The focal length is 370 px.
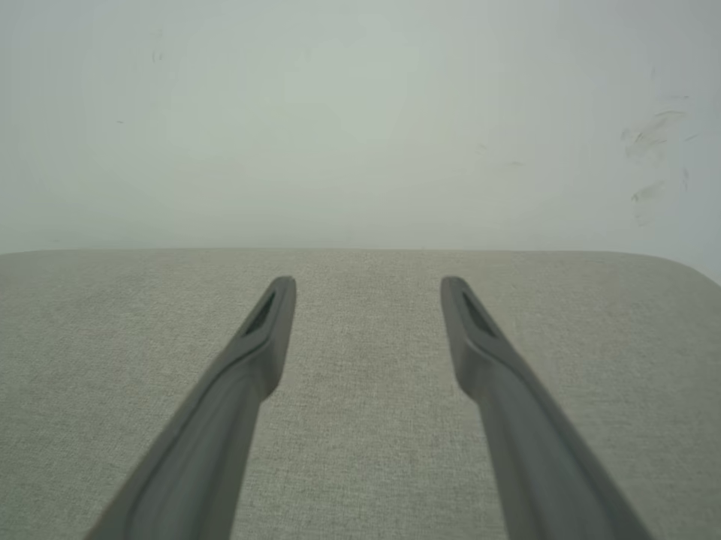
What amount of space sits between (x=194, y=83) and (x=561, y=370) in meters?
0.623

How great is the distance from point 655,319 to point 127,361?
0.486 m

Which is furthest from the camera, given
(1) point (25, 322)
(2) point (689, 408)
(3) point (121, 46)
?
(3) point (121, 46)

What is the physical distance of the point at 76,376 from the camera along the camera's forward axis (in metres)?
0.312

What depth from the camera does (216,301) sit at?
39.3 centimetres

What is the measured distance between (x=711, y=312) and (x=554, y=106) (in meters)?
0.329

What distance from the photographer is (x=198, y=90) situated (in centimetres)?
56.7

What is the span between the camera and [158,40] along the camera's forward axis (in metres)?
0.537

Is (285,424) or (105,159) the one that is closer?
(285,424)

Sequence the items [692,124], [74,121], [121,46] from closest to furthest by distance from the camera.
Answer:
[692,124]
[121,46]
[74,121]

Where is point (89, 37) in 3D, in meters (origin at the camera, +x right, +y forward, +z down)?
(-0.418, 0.547, -0.360)

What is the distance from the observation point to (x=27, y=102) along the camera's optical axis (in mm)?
613

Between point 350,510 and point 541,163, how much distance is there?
1.763 feet

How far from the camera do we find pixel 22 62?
0.579 m

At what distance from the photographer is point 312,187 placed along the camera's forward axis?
24.64 inches

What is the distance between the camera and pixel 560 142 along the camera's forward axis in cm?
53.5

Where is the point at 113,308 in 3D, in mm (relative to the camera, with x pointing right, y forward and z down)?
(-266, 395, 42)

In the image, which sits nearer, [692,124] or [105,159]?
[692,124]

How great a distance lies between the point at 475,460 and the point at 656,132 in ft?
1.805

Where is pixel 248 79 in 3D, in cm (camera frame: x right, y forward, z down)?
(-16.9, 54.9, -28.9)

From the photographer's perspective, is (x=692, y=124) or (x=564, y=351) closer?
(x=564, y=351)

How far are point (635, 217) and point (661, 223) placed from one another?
4.4 centimetres

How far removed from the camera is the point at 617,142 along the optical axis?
20.59 inches
